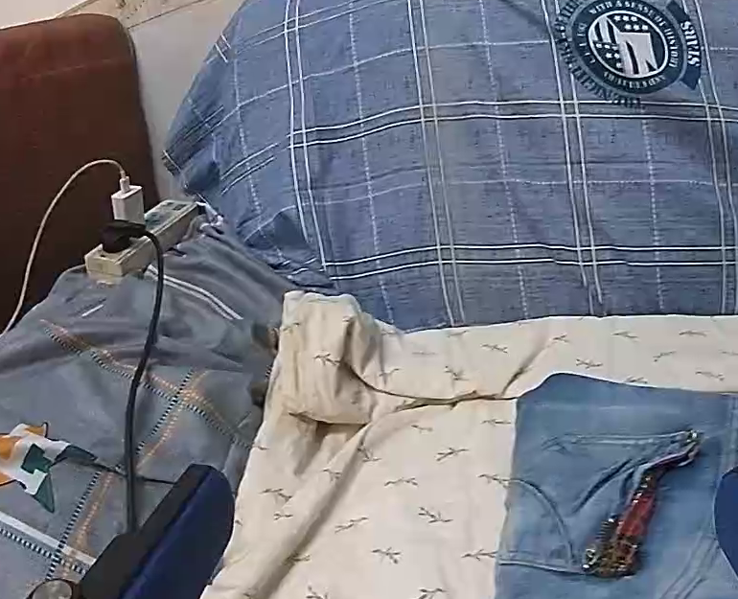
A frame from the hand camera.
(1) Is the gap between the camera and the spot at pixel <38, 379> smaller than 70 cm? (yes/no)
Solution: Yes.
(2) Does the spot at pixel <248, 221> appear closer to the camera than the spot at pixel <220, 410> in this picture? (yes/no)
Solution: No.
(3) Judging from the image, how far is the spot at pixel <11, 177> from the spot at pixel <248, 221>? Use a full sentence.
Solution: The distance from the spot at pixel <11, 177> to the spot at pixel <248, 221> is 40.8 cm.
(4) What's the camera's distance to the spot at pixel <718, 449>? Use a full sentence.
Solution: In this image, the depth of the spot at pixel <718, 449> is roughly 30.2 cm.
(5) the spot at pixel <11, 177> or the spot at pixel <191, 295> nearer to camera
Use a full sentence.
Solution: In this photo, of the spot at pixel <11, 177> and the spot at pixel <191, 295>, the one closer to the camera is the spot at pixel <191, 295>.
